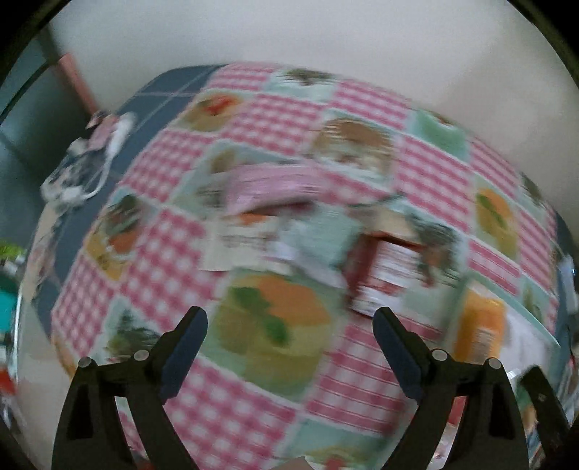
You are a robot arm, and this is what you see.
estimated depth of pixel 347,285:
18.0 centimetres
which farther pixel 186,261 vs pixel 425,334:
Pixel 186,261
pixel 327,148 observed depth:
26.4 centimetres
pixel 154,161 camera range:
28.0 centimetres
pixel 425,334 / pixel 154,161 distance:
42.3 centimetres
